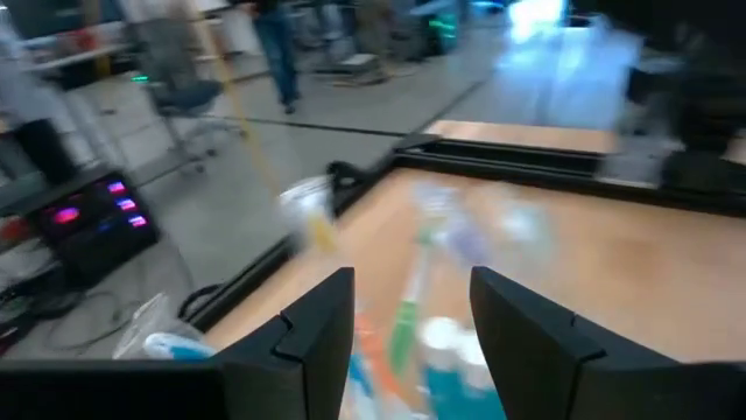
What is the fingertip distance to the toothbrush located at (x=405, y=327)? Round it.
Roughly 0.12 m
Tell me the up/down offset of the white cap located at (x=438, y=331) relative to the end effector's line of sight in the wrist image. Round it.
Down by 0.08 m
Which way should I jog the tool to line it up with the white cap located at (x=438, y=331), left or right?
Right
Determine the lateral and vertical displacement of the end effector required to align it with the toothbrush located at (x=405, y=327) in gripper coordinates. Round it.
Right by 0.01 m, then down by 0.08 m
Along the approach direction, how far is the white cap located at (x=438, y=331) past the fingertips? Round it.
Roughly 0.08 m
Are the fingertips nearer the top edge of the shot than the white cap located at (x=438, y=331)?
Yes
